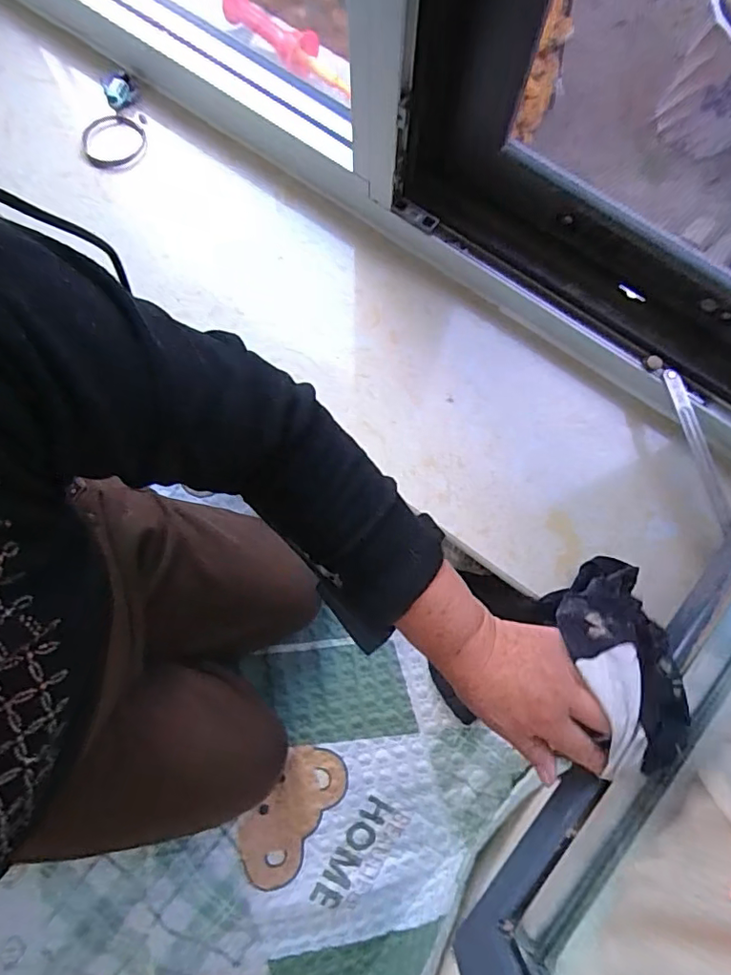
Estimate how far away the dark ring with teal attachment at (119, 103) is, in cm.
61.7
